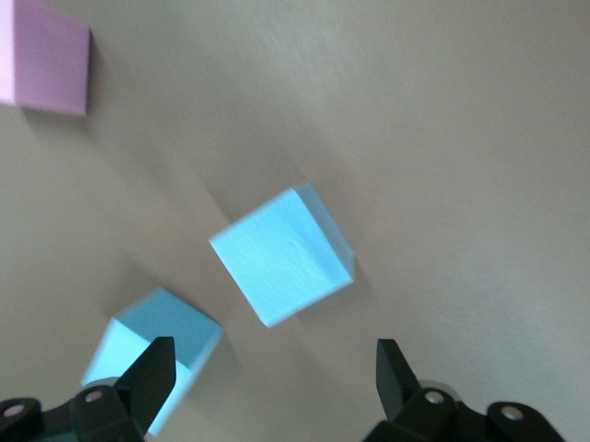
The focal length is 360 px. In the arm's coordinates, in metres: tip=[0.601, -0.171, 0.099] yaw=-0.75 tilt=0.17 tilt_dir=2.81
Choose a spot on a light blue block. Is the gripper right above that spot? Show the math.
Light blue block: pixel (185, 324)
Where the gripper would land: (306, 286)
Offset right in the picture ≈ -0.089 m
Offset up in the picture ≈ -0.025 m
Picture right, in the arm's axes = (cos(yaw), sin(yaw)) = (cos(-0.75), sin(-0.75)) = (0.732, -0.682)
Picture up, in the arm's axes = (-sin(yaw), cos(yaw)) = (0.682, 0.732)
Move = offset right · picture right + offset up · picture up = -0.089 · (0.732, -0.682) + (-0.025) · (0.682, 0.732) = (-0.082, 0.042) m
Target = tip + move = (0.601, -0.171) + (-0.082, 0.042) = (0.519, -0.129) m
Distance to move = √((-0.082)² + 0.042²) = 0.092 m
Lined up (within 0.02 m)? 0.092 ≥ 0.02, so no
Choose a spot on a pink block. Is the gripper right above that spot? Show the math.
Pink block: pixel (41, 57)
Where the gripper would land: (306, 286)
Offset right in the picture ≈ -0.163 m
Offset up in the picture ≈ 0.161 m
Picture right, in the arm's axes = (cos(yaw), sin(yaw)) = (cos(-0.75), sin(-0.75)) = (0.732, -0.682)
Picture up, in the arm's axes = (-sin(yaw), cos(yaw)) = (0.682, 0.732)
Move = offset right · picture right + offset up · picture up = -0.163 · (0.732, -0.682) + 0.161 · (0.682, 0.732) = (-0.010, 0.229) m
Target = tip + move = (0.601, -0.171) + (-0.010, 0.229) = (0.591, 0.058) m
Distance to move = √((-0.010)² + 0.229²) = 0.229 m
Lined up (within 0.02 m)? 0.229 ≥ 0.02, so no
